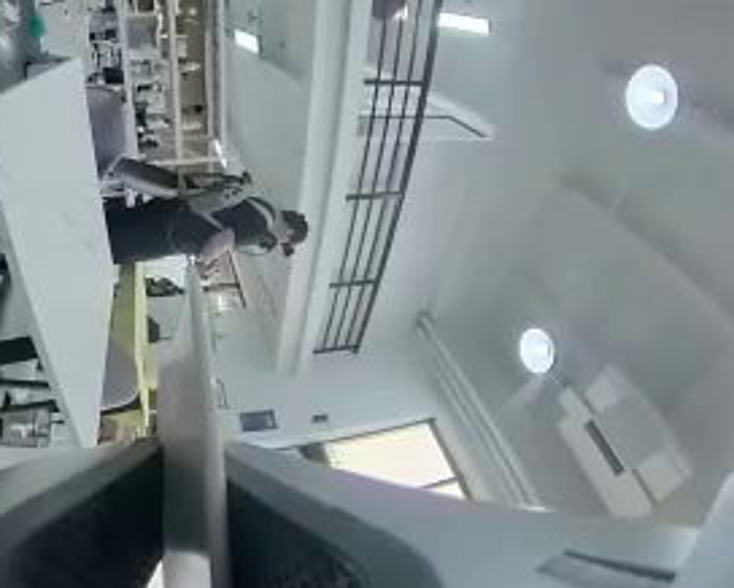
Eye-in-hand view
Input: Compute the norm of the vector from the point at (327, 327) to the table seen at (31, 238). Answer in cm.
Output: 537.2 centimetres.
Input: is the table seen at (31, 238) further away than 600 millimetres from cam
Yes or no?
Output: No.
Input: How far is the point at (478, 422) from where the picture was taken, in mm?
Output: 5505 millimetres.
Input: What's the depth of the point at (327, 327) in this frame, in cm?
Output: 572.6 centimetres.
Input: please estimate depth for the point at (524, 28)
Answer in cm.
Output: 473.6 centimetres.
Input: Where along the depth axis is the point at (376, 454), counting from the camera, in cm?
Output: 553.0 centimetres.
